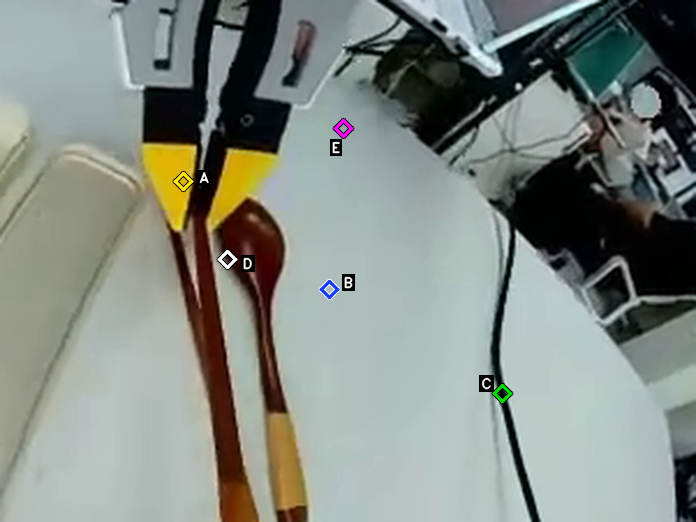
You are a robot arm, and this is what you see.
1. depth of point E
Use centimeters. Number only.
41.3
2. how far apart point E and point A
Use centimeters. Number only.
25.5
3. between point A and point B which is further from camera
point B
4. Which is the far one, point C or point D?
point C
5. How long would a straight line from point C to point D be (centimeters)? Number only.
22.5
